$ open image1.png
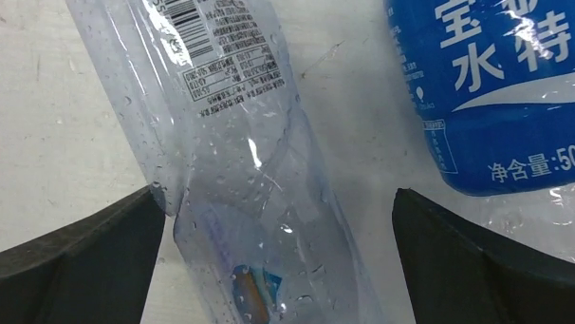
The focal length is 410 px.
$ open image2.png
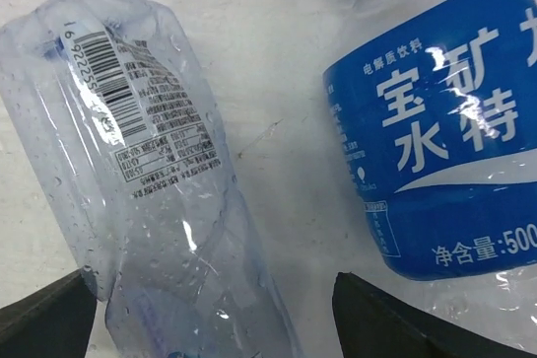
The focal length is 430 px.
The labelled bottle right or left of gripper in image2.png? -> left
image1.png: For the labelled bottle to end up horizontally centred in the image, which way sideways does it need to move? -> right
